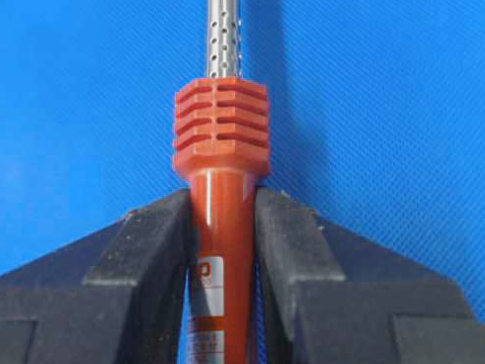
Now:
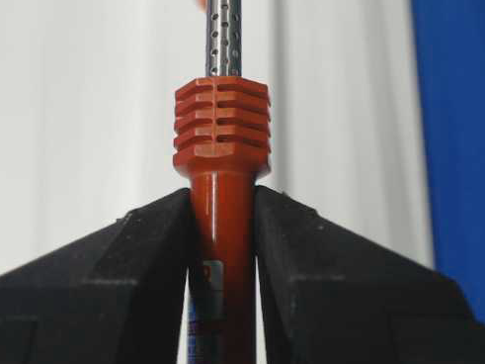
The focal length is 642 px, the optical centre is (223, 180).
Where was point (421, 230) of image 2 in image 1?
out of view
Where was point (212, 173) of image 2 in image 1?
moved
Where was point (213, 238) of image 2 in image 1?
moved
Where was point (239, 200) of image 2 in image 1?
moved
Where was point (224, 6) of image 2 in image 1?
moved
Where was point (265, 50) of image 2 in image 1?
out of view
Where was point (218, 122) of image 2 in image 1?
moved
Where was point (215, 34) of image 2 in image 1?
moved
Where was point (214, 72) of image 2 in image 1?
moved
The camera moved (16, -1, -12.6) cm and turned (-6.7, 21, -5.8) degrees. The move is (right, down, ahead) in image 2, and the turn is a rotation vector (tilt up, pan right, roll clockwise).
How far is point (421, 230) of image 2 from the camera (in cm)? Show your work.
Match in image 1: out of view, so can't triangulate
Estimated depth: about 31.2 cm
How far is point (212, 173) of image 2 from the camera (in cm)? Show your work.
Match in image 1: it moved, so can't triangulate
Estimated depth: about 15.1 cm
